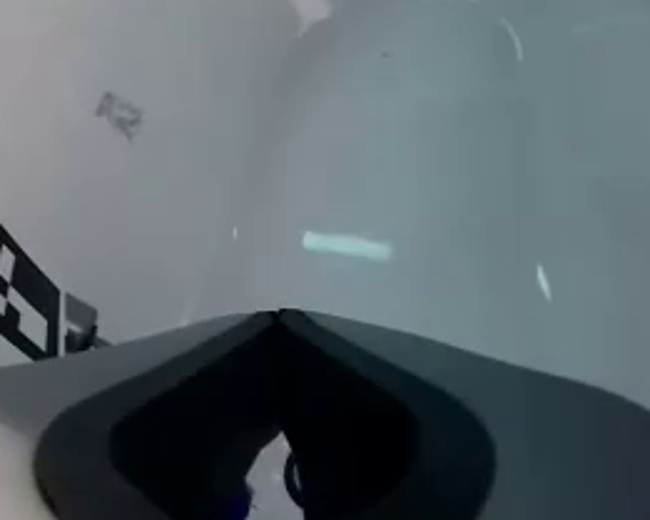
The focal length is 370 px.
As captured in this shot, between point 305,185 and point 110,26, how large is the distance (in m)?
0.315

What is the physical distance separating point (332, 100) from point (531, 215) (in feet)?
0.998

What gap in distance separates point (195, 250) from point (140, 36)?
0.285 m

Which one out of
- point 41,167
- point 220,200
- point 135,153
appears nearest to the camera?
point 41,167

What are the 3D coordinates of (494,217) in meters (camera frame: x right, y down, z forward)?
(0.163, -0.034, 0.353)

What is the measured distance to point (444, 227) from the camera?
0.373 metres

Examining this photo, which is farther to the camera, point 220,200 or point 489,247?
point 220,200

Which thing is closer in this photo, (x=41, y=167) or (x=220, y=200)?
(x=41, y=167)

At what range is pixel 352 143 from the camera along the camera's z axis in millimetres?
454

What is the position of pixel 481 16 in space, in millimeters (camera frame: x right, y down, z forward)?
(239, -331, 442)

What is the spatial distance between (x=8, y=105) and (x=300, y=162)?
34.8 centimetres

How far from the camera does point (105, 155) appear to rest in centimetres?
36.4

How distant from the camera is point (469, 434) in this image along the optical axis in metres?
0.061

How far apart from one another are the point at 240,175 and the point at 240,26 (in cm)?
24.4

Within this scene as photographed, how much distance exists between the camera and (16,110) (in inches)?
10.92

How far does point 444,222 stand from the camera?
37.5cm

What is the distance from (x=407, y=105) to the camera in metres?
0.442

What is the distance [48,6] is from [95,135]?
16.0 cm

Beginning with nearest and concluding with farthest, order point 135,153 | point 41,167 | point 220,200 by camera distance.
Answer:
1. point 41,167
2. point 135,153
3. point 220,200

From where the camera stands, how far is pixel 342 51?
1.726 feet

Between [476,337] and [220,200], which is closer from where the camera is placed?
[476,337]

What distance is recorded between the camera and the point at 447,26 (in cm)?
46.2

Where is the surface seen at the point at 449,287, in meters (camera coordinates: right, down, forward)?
(0.113, 0.028, 0.351)
